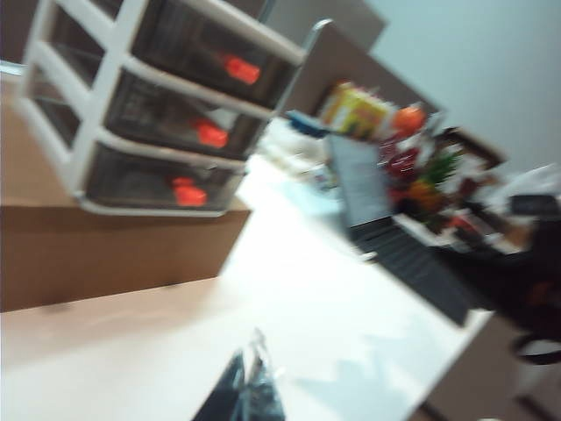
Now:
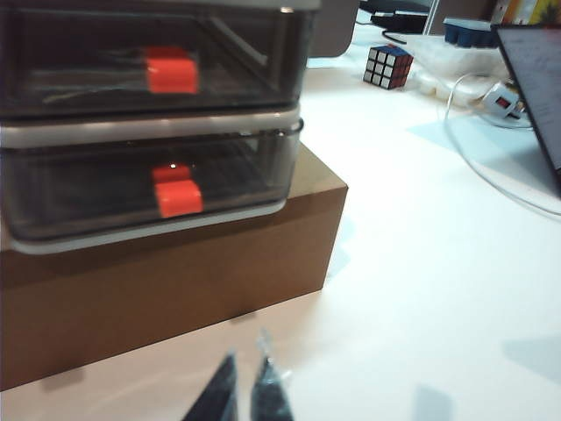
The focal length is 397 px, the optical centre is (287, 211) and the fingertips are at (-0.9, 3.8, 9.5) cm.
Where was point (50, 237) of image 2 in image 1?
[112, 204]
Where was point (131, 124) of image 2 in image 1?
[179, 153]
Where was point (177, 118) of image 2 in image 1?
[200, 156]
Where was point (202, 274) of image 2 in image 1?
[163, 249]
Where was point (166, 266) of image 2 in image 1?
[148, 238]
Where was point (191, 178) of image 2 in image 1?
[195, 187]
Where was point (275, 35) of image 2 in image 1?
[239, 122]
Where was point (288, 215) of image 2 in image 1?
[220, 220]
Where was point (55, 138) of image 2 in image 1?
[147, 153]
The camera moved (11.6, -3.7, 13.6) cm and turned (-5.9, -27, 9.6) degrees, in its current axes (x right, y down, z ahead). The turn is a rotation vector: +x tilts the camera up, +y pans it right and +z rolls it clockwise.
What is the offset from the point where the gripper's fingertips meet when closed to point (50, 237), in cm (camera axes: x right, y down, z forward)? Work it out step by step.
Same point in image 1: (112, 204)
Lens distortion: small
Without the rotation = (112, 204) rotated by (5.9, 27, -9.6) degrees = (306, 177)
Disparity in x = 306 − 50 = 256 px
Pixels from centre = 306 − 287 = 19 px
Depth = (focal length × move right − pixels from centre × move ahead) / disparity = (397 × 11.6 − 19 × 13.6) / 256 = (4605.2 − 258.4) / 256 = 4346.8 / 256 = 17.0 cm
Right of the camera = (x − centre x) × depth / focal length = (50 − 287) × 17.0 / 397 = -10.1 cm
Down from the camera = (y − centre y) × depth / focal length = (237 − 211) × 17.0 / 397 = 1.1 cm
Offset = (right, down, depth) − fingertips = (-10.1, 1.1, 17.0) − (-0.9, 3.8, 9.5) = (-9.2, -2.7, 7.5) cm
Between the fingers? no
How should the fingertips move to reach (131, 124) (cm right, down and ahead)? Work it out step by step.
Same point in image 1: (179, 153)
Lens distortion: small
Without the rotation = (179, 153) rotated by (5.9, 27, -9.6) degrees = (357, 115)
Disparity in x = 357 − 131 = 226 px
Pixels from centre = 357 − 287 = 70 px
Depth = (focal length × move right − pixels from centre × move ahead) / disparity = (397 × 11.6 − 70 × 13.6) / 226 = (4605.2 − 952) / 226 = 3653.2 / 226 = 16.2 cm
Right of the camera = (x − centre x) × depth / focal length = (131 − 287) × 16.2 / 397 = -6.4 cm
Down from the camera = (y − centre y) × depth / focal length = (124 − 211) × 16.2 / 397 = -3.6 cm
Offset = (right, down, depth) − fingertips = (-6.4, -3.6, 16.2) − (-0.9, 3.8, 9.5) = (-5.5, -7.4, 6.7) cm
Between the fingers? no
